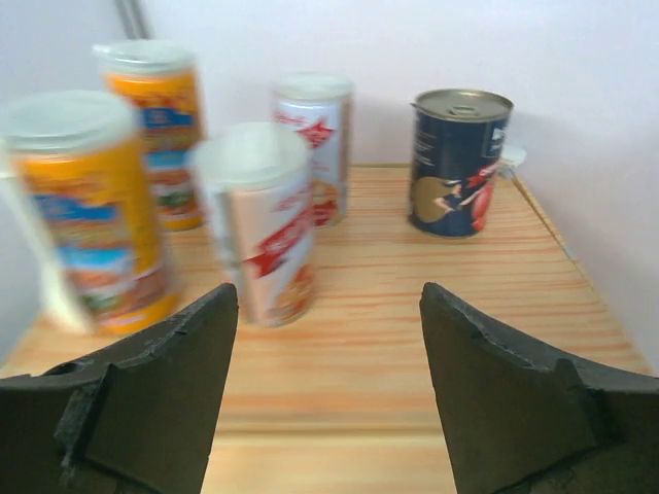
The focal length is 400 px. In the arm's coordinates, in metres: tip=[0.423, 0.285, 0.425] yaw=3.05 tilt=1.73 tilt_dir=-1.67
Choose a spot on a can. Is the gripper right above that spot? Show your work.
Can: at (460, 122)
Where the gripper would land: (337, 424)
Error right in the image ≈ 0.095 m
Error up in the image ≈ 0.177 m
Image right, in the arm's axes = (cos(yaw), sin(yaw)) = (cos(3.05), sin(3.05)) = (-0.996, 0.091)
Image up, in the arm's axes = (-sin(yaw), cos(yaw)) = (-0.091, -0.996)
Move = error right × image right + error up × image up = 0.095 × (-0.996, 0.091) + 0.177 × (-0.091, -0.996) = (-0.111, -0.168) m
Goal = tip + move = (0.423, 0.285) + (-0.111, -0.168) = (0.312, 0.117) m
Length of the move = √((-0.111)² + (-0.168)²) = 0.201 m
Lined up (within 0.02 m)? 0.201 ≥ 0.02, so no
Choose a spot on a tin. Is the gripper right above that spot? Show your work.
Tin: at (74, 143)
Where the gripper would land: (337, 424)
Error right in the image ≈ -0.119 m
Error up in the image ≈ 0.074 m
Image right, in the arm's axes = (cos(yaw), sin(yaw)) = (cos(3.05), sin(3.05)) = (-0.996, 0.091)
Image up, in the arm's axes = (-sin(yaw), cos(yaw)) = (-0.091, -0.996)
Move = error right × image right + error up × image up = -0.119 × (-0.996, 0.091) + 0.074 × (-0.091, -0.996) = (0.112, -0.085) m
Goal = tip + move = (0.423, 0.285) + (0.112, -0.085) = (0.535, 0.200) m
Length of the move = √(0.112² + (-0.085)²) = 0.141 m
Lined up (within 0.02 m)? 0.141 ≥ 0.02, so no
